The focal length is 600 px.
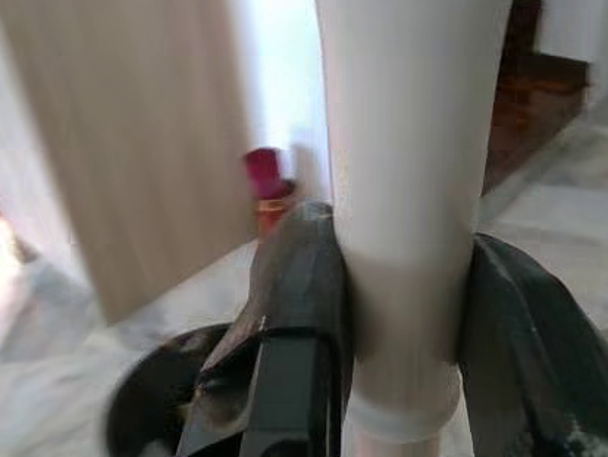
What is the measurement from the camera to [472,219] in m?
0.082

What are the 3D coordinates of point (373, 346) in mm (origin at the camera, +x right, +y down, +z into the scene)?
(11, 18, 90)

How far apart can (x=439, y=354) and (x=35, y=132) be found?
1102 millimetres

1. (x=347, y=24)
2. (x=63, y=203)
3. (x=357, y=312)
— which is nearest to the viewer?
(x=347, y=24)

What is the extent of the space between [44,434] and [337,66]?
3.862 feet

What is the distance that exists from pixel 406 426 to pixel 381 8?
0.071 m

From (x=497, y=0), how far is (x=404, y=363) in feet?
0.178

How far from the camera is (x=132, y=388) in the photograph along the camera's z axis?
0.838 meters

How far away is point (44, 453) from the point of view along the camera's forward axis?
105.9cm

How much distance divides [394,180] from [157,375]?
84.7 centimetres

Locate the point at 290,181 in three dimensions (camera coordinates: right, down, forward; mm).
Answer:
(-27, -100, 1276)

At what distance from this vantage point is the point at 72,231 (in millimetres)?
1180

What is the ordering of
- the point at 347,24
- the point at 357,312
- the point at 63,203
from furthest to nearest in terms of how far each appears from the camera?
1. the point at 63,203
2. the point at 357,312
3. the point at 347,24

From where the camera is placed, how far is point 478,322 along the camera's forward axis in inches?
3.22

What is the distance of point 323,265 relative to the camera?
81mm

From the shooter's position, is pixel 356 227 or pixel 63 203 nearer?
pixel 356 227

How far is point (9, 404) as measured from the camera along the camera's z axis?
1.157 metres

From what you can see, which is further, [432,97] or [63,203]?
[63,203]

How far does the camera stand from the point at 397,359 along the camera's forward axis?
0.091 meters

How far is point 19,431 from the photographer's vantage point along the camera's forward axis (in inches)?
43.48

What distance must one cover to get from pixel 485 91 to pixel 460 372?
49 millimetres

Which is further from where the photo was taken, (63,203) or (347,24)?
(63,203)

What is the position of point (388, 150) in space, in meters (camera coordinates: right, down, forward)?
(0.010, -0.009, 0.072)
